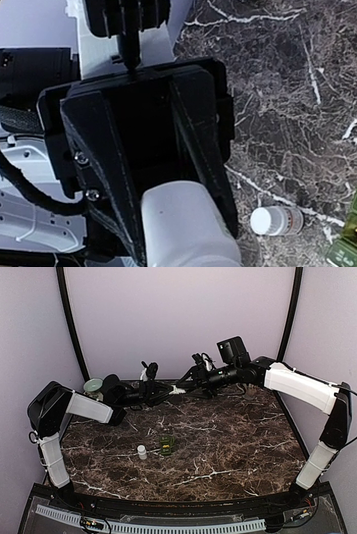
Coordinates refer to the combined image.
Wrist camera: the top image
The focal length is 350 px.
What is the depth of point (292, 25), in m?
0.434
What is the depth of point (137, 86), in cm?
16.0
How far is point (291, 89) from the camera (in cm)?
42.3
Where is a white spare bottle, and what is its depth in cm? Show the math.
Location: (274, 219)
Endpoints: (276, 205), (278, 236)
Apparent size = √((278 - 276)² + (236 - 205)²) = 31 px
True size ≈ 3.3 cm
Depth = focal length × true size / apparent size = 350 × 3.3 / 31 = 37.3 cm
